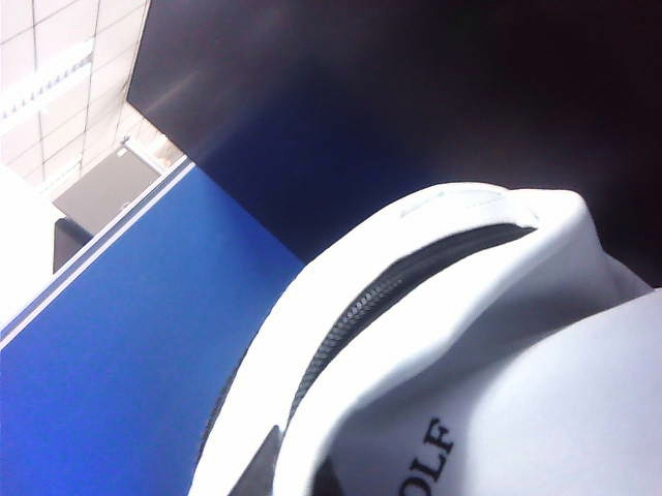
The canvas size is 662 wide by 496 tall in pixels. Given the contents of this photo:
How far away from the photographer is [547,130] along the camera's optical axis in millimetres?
241

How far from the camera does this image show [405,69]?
0.846ft

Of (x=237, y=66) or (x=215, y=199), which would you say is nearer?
(x=237, y=66)

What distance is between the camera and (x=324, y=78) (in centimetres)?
29.3

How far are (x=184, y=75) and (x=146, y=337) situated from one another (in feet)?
1.199

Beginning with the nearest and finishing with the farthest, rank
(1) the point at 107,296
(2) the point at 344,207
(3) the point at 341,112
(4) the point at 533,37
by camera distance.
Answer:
1. (4) the point at 533,37
2. (3) the point at 341,112
3. (2) the point at 344,207
4. (1) the point at 107,296

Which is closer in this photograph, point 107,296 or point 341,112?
point 341,112

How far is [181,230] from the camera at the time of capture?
66.3 centimetres

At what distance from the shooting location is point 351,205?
1.219 feet

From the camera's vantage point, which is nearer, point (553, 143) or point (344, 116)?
point (553, 143)

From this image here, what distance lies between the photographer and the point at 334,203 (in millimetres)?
381

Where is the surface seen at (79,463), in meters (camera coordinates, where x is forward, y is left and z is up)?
(0.526, 0.287, -0.242)

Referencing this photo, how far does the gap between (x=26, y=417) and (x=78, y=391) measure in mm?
55

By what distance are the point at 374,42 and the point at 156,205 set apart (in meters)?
0.482

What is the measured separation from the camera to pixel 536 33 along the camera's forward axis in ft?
0.684

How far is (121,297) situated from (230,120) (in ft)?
1.097

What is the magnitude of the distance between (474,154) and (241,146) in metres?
0.200

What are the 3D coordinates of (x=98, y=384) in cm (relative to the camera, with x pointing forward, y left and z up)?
(55.7, 28.1, -16.3)

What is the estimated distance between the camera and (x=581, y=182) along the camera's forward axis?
0.251m

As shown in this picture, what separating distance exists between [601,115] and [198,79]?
27.3 centimetres

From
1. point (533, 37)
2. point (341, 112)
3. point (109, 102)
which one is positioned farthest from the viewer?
point (109, 102)

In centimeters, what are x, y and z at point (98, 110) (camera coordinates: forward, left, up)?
(301.2, 151.7, 87.0)

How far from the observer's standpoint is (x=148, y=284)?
61.9 centimetres
